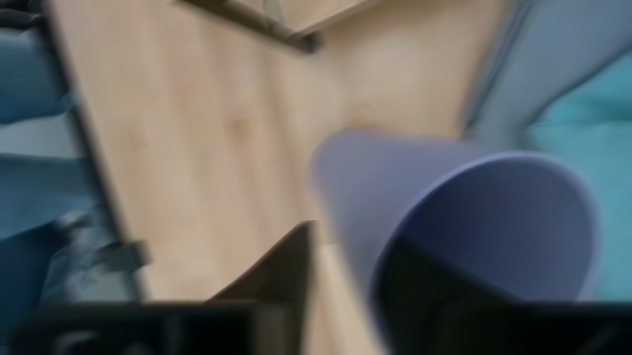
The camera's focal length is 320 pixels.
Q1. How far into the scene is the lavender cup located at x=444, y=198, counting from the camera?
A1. 15.0 cm

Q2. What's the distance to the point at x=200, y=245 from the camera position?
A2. 28.6 cm

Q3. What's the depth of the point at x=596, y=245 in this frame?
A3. 8.7 cm

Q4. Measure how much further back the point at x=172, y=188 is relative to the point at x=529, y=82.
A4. 10.4 cm

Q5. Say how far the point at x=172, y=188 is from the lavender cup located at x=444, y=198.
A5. 22.8 cm

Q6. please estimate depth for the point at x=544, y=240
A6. 10.2 cm

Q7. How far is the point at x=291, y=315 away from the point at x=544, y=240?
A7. 8.9 cm

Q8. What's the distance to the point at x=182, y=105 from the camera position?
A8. 26.0 cm

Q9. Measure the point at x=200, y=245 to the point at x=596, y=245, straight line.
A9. 27.0 cm

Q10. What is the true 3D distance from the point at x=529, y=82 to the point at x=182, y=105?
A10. 24.2 cm

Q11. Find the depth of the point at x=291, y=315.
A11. 6.1 cm

